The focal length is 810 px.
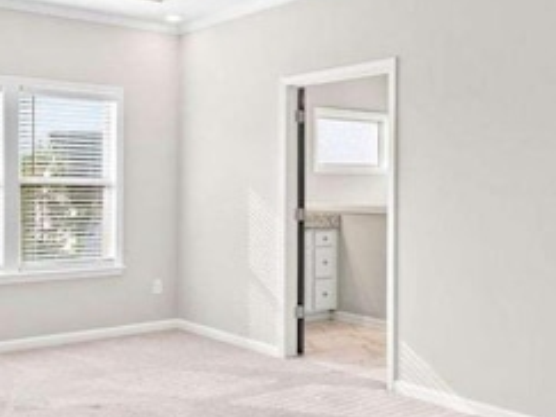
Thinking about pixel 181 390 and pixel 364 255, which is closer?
pixel 181 390

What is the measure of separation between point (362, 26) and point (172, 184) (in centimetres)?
246

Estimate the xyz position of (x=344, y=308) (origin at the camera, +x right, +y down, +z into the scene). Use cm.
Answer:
(60, 89, 748)

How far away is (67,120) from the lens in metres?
6.25

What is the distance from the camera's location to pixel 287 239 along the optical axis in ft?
19.2

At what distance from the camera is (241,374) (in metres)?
5.38

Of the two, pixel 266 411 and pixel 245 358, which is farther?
pixel 245 358

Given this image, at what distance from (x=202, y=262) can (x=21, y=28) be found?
91.3 inches

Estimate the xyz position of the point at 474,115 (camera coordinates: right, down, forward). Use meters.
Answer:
(1.09, -0.52, 4.44)

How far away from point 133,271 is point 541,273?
355 cm

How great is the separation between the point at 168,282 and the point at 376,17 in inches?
119

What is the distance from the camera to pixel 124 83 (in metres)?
6.50

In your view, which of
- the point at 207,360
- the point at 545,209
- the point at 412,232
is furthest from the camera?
the point at 207,360

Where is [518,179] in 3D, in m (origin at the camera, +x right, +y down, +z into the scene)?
(1.25, -0.16, 4.23)

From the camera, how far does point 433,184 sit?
4708 millimetres

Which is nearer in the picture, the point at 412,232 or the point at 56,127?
the point at 412,232

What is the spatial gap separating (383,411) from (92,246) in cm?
291

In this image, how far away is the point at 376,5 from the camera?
5.00m

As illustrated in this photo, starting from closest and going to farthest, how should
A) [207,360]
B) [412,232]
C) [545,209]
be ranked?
[545,209]
[412,232]
[207,360]

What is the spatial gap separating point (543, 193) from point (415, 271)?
3.35 feet

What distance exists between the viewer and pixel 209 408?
4.60 meters

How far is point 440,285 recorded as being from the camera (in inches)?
185

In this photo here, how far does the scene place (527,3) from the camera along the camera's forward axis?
13.5ft
